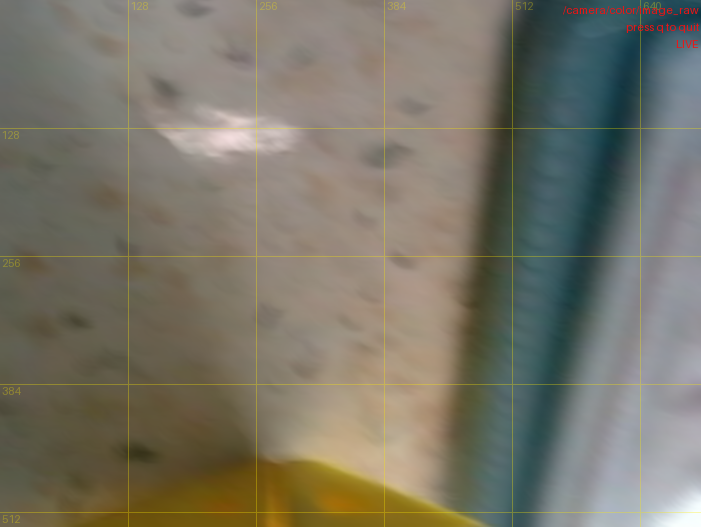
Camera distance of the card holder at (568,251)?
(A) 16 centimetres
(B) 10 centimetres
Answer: B
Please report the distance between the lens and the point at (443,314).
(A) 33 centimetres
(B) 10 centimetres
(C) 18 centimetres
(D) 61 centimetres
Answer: B
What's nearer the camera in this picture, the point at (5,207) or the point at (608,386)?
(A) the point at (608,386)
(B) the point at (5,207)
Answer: B
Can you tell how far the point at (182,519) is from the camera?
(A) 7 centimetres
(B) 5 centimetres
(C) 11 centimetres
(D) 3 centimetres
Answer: A
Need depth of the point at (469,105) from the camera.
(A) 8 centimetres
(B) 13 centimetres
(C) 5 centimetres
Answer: A
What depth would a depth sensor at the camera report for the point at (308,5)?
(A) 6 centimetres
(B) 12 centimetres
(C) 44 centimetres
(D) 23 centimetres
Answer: A
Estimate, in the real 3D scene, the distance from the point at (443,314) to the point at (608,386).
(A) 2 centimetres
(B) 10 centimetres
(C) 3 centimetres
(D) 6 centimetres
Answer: C
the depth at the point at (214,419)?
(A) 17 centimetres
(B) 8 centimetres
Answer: B
